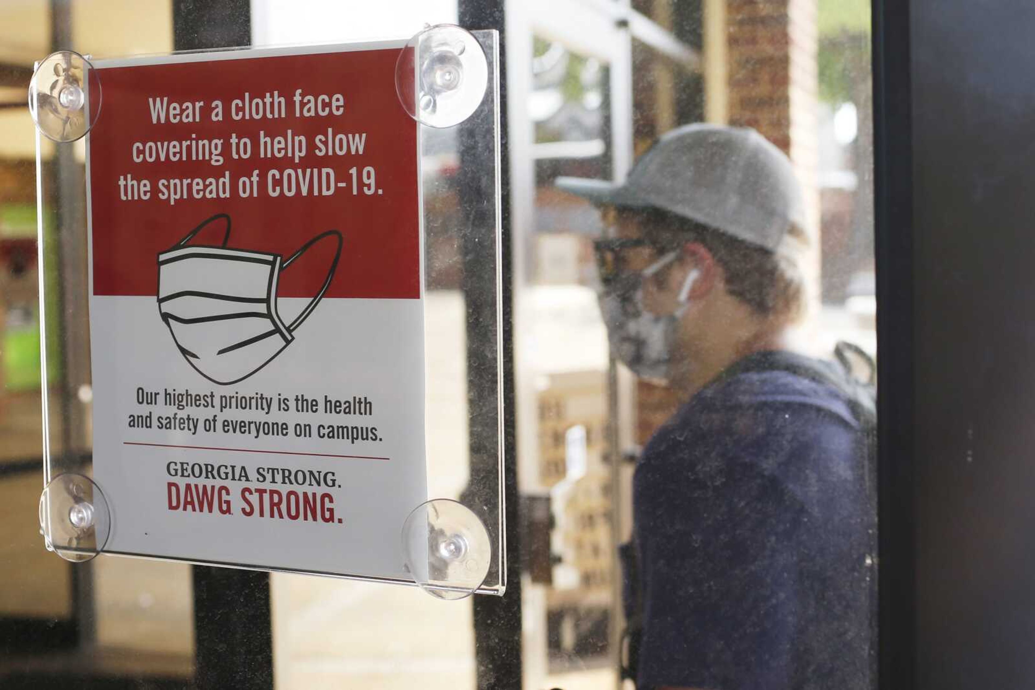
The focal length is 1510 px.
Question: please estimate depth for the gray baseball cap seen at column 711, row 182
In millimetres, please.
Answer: It's 1667 millimetres away.

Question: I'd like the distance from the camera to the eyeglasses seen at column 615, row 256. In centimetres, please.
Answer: That's 167.4 centimetres.

